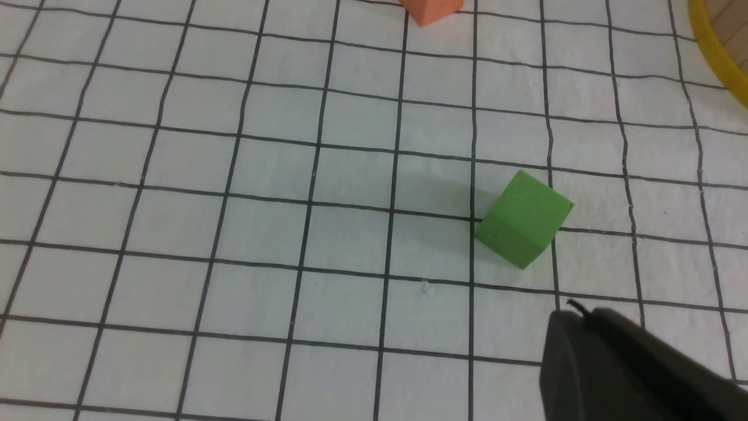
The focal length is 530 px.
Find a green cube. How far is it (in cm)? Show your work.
Location: (523, 217)
Opposite edges: (499, 255), (547, 186)
Size in the image = sqrt((547 - 499)^2 + (255 - 186)^2) = 84 px
Physical size: about 4.6 cm
Distance from the camera = focal length * physical size / size in the image = 530 * 4.6 / 84 = 29.0 cm
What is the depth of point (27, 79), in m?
0.322
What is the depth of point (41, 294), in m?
0.272
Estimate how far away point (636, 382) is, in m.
0.090
